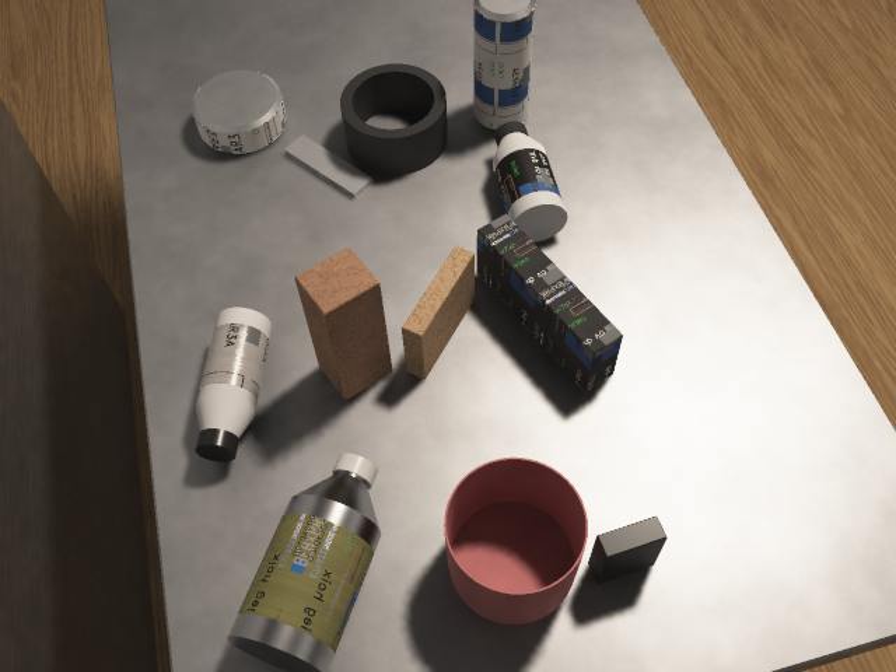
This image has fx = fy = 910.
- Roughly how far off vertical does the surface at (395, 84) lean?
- 0°
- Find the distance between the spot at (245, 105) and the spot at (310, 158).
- 7.8cm
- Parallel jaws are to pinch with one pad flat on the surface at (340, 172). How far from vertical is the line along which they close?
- 0°
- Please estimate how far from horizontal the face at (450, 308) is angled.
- 90°
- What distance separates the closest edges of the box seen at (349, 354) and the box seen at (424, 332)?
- 1.1cm
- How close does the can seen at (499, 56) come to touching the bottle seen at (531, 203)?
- 2.5cm
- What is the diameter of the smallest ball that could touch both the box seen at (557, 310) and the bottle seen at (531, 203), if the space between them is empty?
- 1.4cm
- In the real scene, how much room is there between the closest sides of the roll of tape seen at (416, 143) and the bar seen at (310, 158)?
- 0.8cm
